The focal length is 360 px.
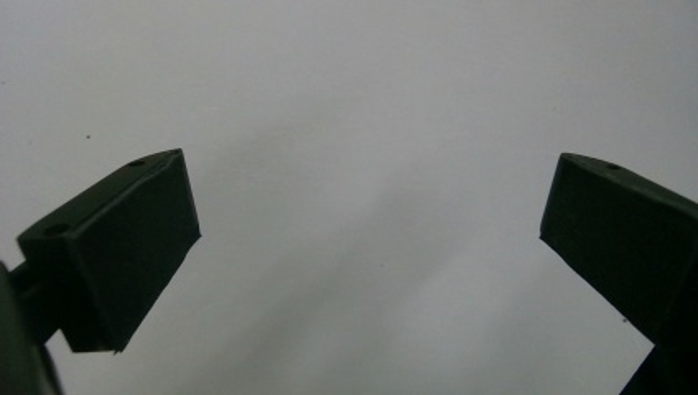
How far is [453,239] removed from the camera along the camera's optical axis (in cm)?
16.9

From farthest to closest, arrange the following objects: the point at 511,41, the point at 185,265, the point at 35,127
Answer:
the point at 511,41 → the point at 35,127 → the point at 185,265

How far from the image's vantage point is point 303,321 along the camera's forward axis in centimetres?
14.7

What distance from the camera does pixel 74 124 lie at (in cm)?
18.4

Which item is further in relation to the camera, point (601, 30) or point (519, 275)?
point (601, 30)

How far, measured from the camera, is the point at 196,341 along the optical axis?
14.1 cm

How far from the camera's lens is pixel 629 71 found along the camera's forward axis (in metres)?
0.23

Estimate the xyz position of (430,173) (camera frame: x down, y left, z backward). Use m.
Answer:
(-0.012, -0.043, -0.184)

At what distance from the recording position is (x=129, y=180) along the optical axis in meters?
0.07

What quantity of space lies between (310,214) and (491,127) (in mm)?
114

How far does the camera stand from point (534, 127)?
0.20 meters

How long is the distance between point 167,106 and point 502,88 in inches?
7.62

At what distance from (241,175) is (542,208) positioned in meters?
0.15

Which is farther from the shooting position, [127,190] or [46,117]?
[46,117]

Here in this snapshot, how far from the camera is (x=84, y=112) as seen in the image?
0.19 m

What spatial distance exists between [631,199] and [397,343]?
105mm

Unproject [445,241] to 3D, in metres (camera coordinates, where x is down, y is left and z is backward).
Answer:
(0.021, -0.046, -0.168)

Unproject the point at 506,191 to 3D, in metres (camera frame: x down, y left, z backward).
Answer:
(-0.003, -0.081, -0.182)

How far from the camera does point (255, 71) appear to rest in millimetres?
208

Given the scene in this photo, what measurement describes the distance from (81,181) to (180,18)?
12.2 centimetres

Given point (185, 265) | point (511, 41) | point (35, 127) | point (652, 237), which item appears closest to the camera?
point (652, 237)

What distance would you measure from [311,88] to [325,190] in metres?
0.07

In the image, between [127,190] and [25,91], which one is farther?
[25,91]
